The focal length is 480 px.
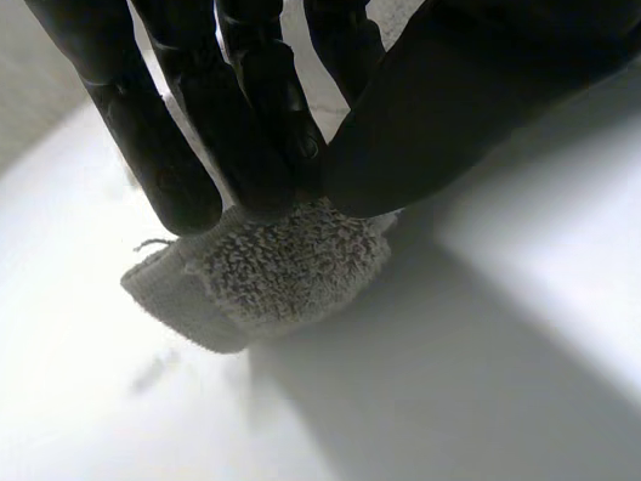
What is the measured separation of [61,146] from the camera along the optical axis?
0.623 meters

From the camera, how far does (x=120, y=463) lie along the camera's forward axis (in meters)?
0.316

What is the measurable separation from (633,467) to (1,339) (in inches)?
19.09

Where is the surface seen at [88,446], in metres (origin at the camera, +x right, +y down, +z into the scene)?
(-0.163, 0.144, 0.334)

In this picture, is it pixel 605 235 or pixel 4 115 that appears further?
pixel 4 115

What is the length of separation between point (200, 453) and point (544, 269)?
0.770 feet

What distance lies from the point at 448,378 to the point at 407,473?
5.3 centimetres

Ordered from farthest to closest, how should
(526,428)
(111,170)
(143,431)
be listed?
1. (111,170)
2. (143,431)
3. (526,428)

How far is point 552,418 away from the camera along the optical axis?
233mm

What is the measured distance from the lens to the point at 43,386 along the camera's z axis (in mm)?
383

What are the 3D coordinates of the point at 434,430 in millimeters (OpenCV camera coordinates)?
(59, 99, 251)

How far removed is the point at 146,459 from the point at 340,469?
0.443 ft

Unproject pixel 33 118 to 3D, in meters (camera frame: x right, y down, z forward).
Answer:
(-0.397, -0.169, 0.648)

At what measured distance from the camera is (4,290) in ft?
1.565

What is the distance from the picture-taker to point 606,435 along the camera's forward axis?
22.2cm

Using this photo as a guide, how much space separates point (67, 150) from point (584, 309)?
60.6 centimetres

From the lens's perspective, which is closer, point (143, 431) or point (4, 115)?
point (143, 431)

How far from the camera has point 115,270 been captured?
0.431 metres

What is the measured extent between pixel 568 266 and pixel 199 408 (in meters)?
0.244

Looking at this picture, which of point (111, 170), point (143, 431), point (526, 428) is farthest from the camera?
point (111, 170)

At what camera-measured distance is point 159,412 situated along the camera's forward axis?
0.326 metres

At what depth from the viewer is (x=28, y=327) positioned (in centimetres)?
43.0
